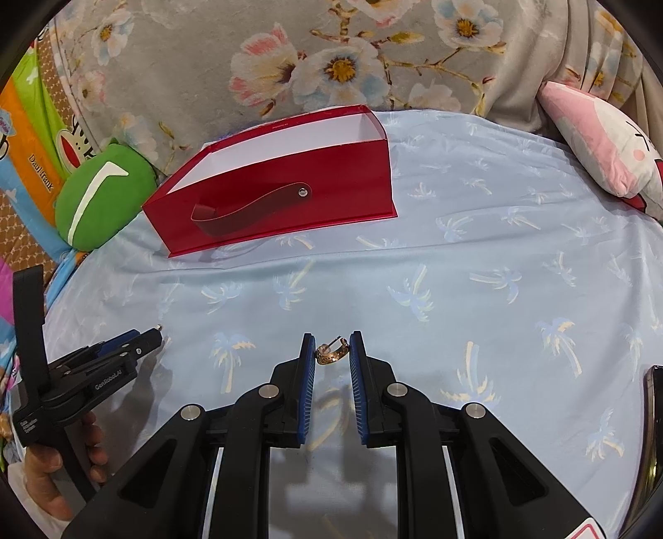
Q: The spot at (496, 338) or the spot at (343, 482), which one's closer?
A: The spot at (343, 482)
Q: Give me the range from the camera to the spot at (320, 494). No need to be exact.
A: 11cm
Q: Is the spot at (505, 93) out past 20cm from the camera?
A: Yes
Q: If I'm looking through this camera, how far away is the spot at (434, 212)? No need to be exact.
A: 27cm
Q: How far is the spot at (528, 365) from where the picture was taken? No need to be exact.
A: 13cm
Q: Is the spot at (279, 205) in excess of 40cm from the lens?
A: No
